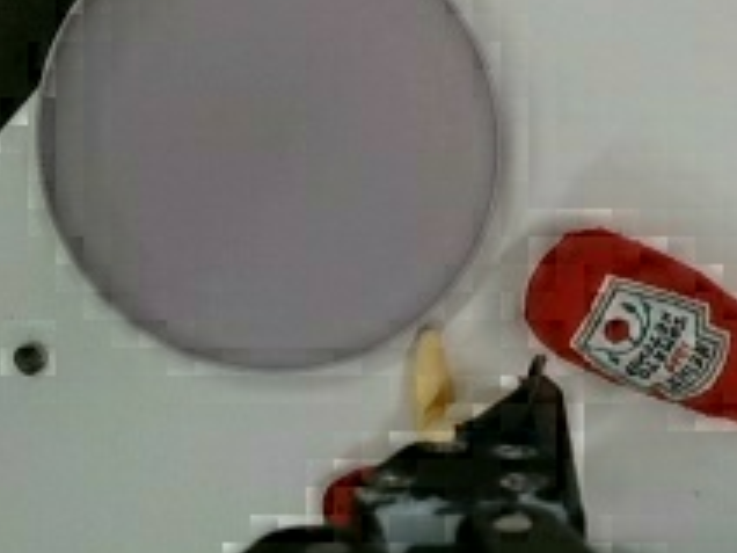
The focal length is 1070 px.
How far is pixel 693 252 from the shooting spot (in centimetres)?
57.3

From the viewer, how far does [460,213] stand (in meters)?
0.570

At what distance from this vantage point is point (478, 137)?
0.568 metres

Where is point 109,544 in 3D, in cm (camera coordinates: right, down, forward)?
(-13.7, 14.3, 60.5)

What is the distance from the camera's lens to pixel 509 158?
58.0 centimetres

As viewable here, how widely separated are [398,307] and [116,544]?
197mm

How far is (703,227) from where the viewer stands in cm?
57.6

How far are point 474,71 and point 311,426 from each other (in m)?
0.213

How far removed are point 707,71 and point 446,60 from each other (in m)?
0.147

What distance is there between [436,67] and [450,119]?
0.094 feet

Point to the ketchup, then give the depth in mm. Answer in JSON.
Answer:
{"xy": [655, 335], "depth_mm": 533}

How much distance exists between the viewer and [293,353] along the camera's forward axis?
0.578 meters

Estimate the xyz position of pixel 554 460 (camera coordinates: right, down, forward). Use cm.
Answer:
(2.2, 2.2, 12.8)

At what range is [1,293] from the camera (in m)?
0.608

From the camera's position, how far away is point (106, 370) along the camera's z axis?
1.990 ft
